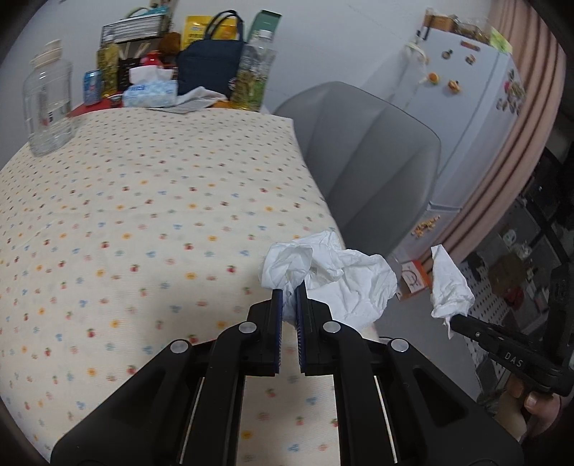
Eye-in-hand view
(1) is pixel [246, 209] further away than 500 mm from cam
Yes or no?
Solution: No
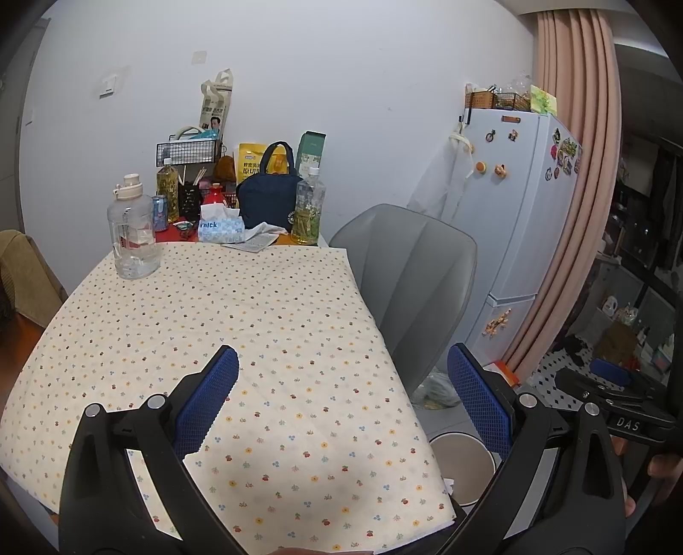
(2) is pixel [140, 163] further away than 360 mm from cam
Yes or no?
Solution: Yes
